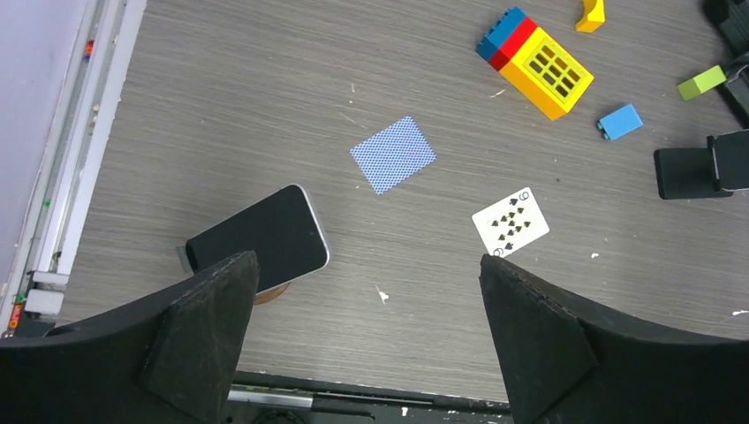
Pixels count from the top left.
With the gripper camera fixed, should the card be shifted right or left to centre it horizontally?
=> left
Is the phone farther from the camera than the card? Answer farther if so, closer if not.
=> closer
Which side is the phone on compared to the card in the image, right or left?
=> left
